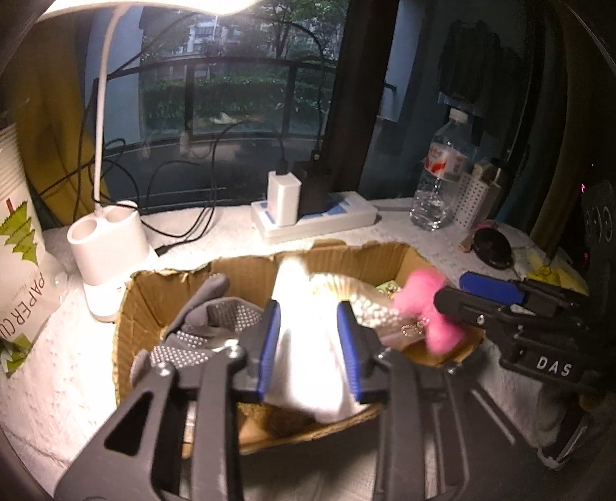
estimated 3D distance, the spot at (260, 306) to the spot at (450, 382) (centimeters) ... 16.7
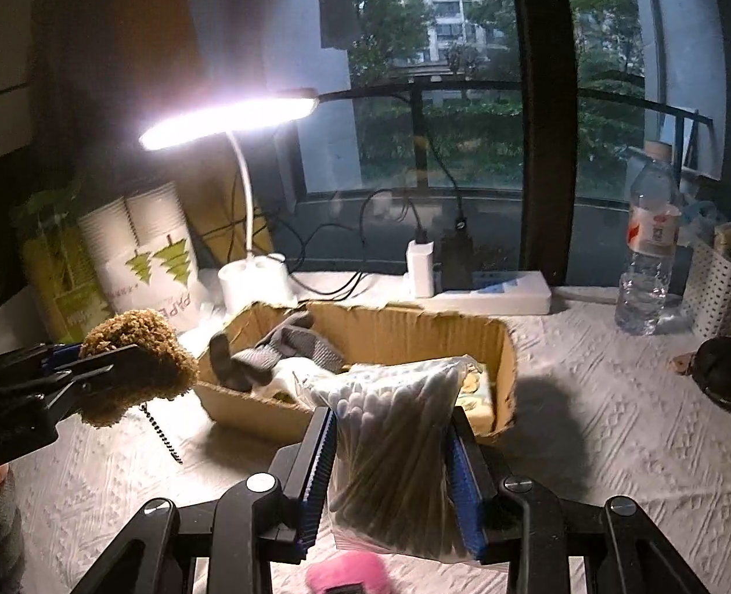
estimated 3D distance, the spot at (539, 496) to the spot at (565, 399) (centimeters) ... 25.5
